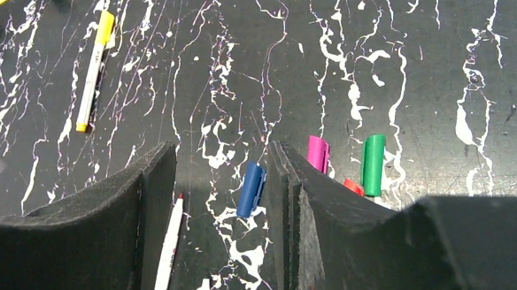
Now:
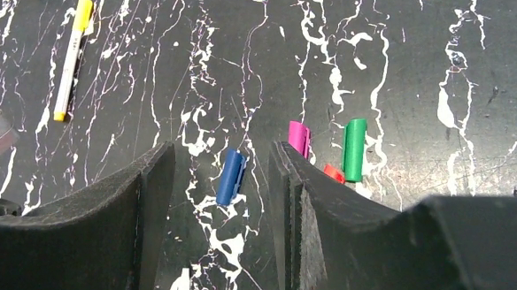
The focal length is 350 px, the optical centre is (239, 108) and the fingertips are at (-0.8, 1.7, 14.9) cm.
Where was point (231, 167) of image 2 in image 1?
[251, 180]
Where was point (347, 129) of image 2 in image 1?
[366, 144]
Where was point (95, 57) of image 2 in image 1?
[116, 70]
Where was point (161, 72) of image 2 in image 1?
[182, 86]
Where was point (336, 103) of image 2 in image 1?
[355, 118]
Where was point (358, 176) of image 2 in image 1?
[378, 191]
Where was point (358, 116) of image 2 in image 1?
[376, 131]
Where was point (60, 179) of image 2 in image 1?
[82, 188]
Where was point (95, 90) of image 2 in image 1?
[116, 102]
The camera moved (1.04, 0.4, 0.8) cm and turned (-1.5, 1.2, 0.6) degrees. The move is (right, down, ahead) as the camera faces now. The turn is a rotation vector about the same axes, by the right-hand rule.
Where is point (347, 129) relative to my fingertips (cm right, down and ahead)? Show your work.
In image 1: (366, 144)
Lens distortion: small
With the camera's turn undone = (366, 144) rotated by (1.5, -1.2, -0.6) degrees = (358, 133)
Disparity in x = 358 - 347 = 11 px
Pixels from centre = 358 - 239 = 119 px
Depth = (focal length * move right - pixels from centre * move ahead) / disparity = (350 * 1.04 - 119 * 0.8) / 11 = (364 - 95.2) / 11 = 268.8 / 11 = 24.4 cm
Right of the camera = (x - centre x) * depth / focal length = (347 - 239) * 24.4 / 350 = 7.5 cm
Down from the camera = (y - centre y) * depth / focal length = (129 - 108) * 24.4 / 350 = 1.5 cm
Offset = (right, down, depth) - fingertips = (7.5, 1.5, 24.4) - (-0.8, 1.7, 14.9) = (8.3, -0.2, 9.5) cm
Between the fingers? no
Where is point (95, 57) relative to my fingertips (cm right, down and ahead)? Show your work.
In image 1: (116, 70)
Lens distortion: small, but the point shifts too little to triangulate reliably
Depth ~ 36.2 cm
Right of the camera ~ -15.1 cm
Down from the camera ~ -5.3 cm
Offset = (right, down, depth) - fingertips = (-15.1, -5.3, 36.2) - (-0.8, 1.7, 14.9) = (-14.3, -7.0, 21.3) cm
Between the fingers? no
